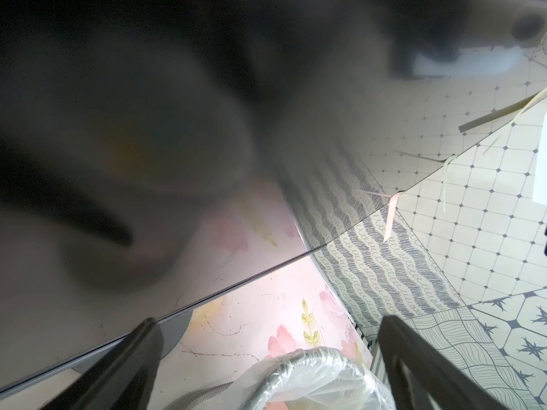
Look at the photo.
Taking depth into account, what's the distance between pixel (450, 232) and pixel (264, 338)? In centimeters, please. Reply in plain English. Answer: The straight-line distance between pixel (450, 232) and pixel (264, 338) is 46.4 cm.
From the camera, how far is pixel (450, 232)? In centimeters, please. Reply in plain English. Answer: The range from the camera to pixel (450, 232) is 52.4 cm.
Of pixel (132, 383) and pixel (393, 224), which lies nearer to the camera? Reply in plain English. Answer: Checking pixel (132, 383) against pixel (393, 224), the one with less depth is pixel (132, 383).
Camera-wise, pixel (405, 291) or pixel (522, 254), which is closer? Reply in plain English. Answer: Looking at pixel (405, 291) and pixel (522, 254), the camera sits closer to pixel (522, 254).
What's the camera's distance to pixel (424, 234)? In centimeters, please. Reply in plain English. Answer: The depth of pixel (424, 234) is 55.8 cm.
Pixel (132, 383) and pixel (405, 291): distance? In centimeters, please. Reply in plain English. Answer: The estimated distance from pixel (405, 291) to pixel (132, 383) is 69.4 cm.
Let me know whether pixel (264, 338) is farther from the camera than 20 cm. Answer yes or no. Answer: Yes.
